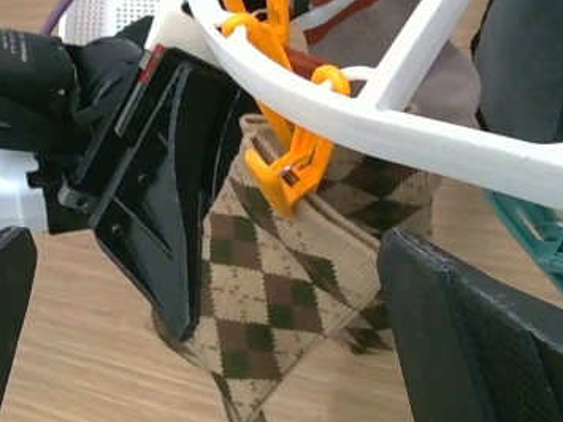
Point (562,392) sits 8 centimetres from the camera.
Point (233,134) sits 30 centimetres from the camera.
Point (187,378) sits 60 centimetres from the camera.
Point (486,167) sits 15 centimetres from the camera.
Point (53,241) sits 71 centimetres from the camera.
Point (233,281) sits 26 centimetres from the camera.
